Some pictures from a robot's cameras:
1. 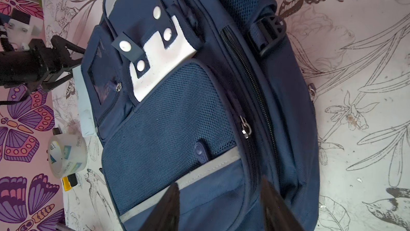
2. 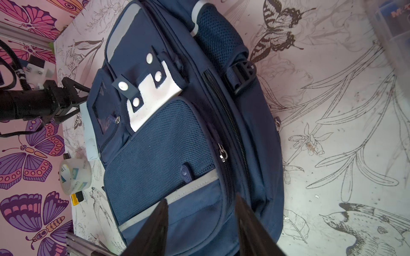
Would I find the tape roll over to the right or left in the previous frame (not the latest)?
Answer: left
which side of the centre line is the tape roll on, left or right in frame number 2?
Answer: left
